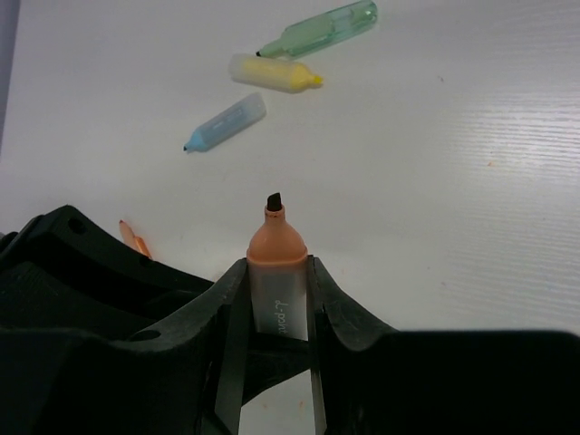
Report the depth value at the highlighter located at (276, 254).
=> 0.134 meters
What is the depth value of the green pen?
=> 0.303 meters
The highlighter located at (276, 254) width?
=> 0.022 meters
